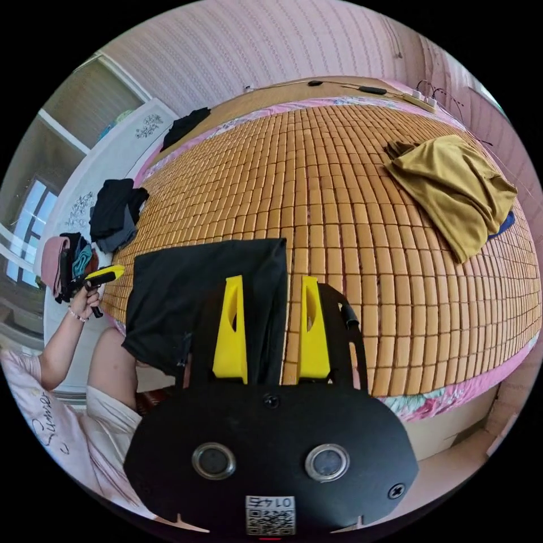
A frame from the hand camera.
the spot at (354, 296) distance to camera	18.5cm
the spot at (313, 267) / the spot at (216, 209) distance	25.9cm
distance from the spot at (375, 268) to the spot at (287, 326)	14.1cm
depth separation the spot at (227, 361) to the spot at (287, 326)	14.1cm
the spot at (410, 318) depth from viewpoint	15.1cm
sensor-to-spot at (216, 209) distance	33.1cm
